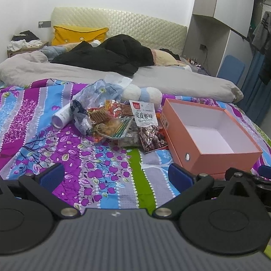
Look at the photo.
the white tube at pixel x=62, y=118 span across - 2.2 in
camera-to-white tube at pixel x=62, y=118 distance - 20.3 in
